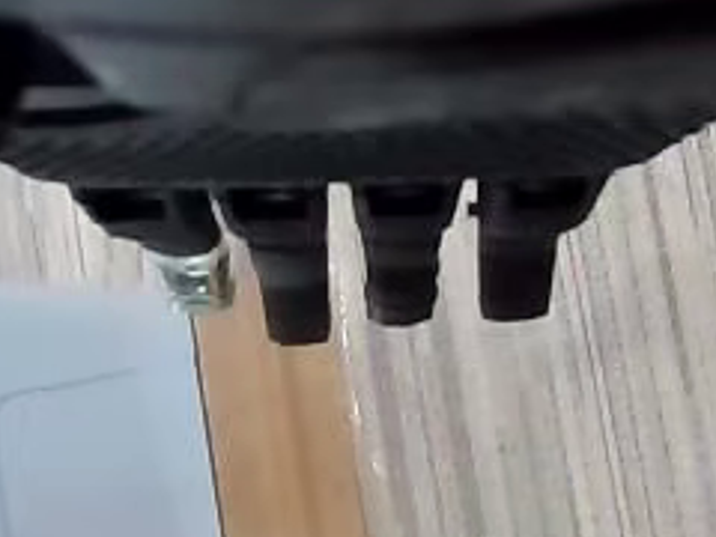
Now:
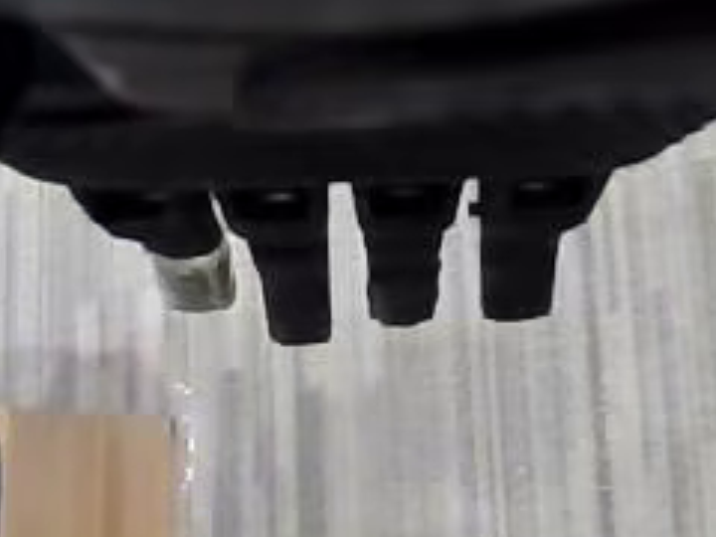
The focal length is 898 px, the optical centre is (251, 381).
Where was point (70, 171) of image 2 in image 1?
on the gripper
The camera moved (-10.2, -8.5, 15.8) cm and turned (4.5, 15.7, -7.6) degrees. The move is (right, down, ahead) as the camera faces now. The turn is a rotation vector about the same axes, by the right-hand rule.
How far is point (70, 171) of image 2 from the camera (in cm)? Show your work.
Same point in image 1: it moves with the camera, so can't triangulate
Depth ~ 7.9 cm
